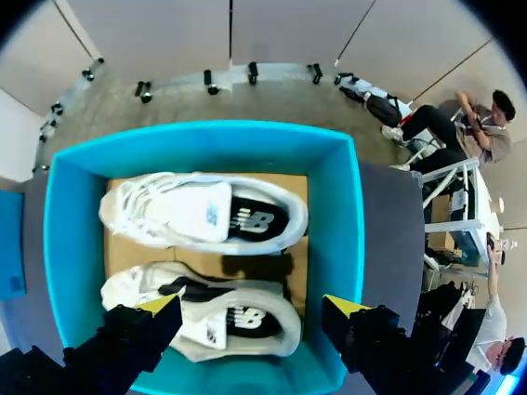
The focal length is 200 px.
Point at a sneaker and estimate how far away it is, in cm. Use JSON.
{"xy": [213, 223], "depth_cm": 18.0}
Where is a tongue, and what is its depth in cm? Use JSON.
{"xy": [194, 209], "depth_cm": 18.0}
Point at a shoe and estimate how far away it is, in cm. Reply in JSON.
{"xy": [233, 318], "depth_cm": 20.8}
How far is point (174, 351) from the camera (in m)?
0.234
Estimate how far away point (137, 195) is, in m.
0.174
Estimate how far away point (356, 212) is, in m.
0.171
